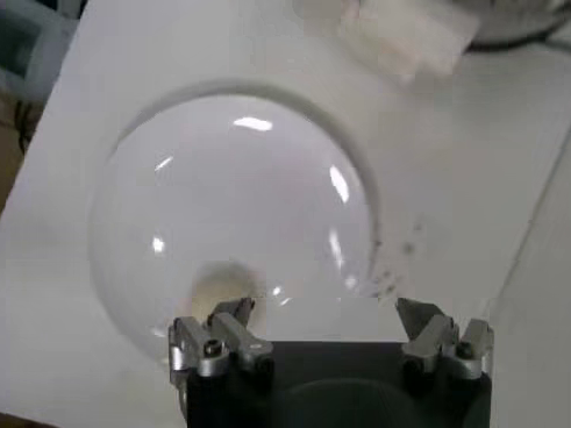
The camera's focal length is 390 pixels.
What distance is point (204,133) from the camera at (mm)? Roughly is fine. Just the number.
429
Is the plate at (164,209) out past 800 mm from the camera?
No
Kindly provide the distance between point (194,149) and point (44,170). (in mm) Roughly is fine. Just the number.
160
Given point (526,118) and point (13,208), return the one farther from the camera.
point (526,118)
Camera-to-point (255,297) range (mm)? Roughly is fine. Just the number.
459
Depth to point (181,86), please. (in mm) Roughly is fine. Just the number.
437
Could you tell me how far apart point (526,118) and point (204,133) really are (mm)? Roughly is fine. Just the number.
414
